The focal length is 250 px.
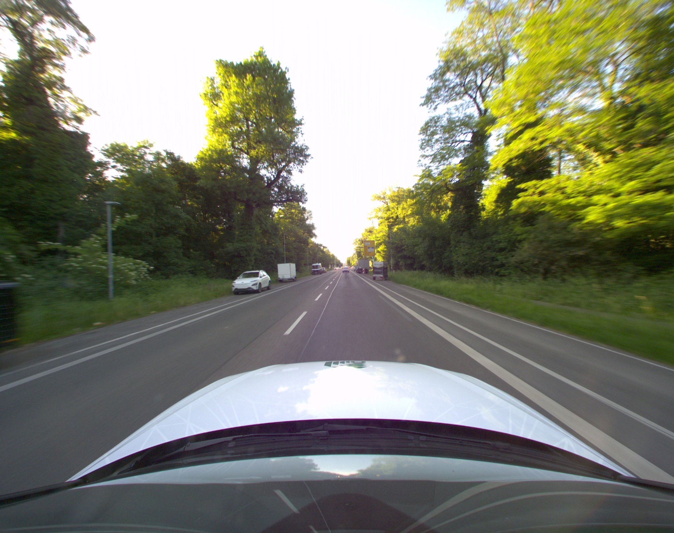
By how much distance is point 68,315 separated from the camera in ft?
25.2

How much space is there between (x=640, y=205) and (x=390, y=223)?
5007cm

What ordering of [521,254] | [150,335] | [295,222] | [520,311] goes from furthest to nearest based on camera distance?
[295,222]
[521,254]
[520,311]
[150,335]

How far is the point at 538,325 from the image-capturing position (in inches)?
258

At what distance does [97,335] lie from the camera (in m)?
6.98

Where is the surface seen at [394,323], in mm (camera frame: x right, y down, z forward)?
(1409, 1565, 6787)

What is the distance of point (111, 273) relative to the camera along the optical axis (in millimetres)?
13216

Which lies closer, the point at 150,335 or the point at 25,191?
the point at 150,335

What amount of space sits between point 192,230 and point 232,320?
89.0 ft

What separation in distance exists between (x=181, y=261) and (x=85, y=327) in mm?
18482

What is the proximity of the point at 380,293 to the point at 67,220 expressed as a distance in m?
23.4

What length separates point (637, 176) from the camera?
9185 mm

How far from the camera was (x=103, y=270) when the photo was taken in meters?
13.6

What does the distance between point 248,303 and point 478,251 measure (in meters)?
18.8

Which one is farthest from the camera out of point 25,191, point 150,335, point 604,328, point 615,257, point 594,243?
point 25,191

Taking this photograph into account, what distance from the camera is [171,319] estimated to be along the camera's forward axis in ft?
28.9

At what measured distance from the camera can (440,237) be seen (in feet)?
90.3

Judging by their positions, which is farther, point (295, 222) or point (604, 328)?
point (295, 222)

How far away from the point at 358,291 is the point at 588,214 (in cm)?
1161

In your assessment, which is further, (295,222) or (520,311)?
(295,222)

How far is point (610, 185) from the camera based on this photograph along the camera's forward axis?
9251 millimetres

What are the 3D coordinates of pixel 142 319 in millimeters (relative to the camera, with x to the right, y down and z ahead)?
(-7180, 1943, 9071)

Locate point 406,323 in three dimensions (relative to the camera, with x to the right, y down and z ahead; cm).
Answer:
(174, 155, 681)
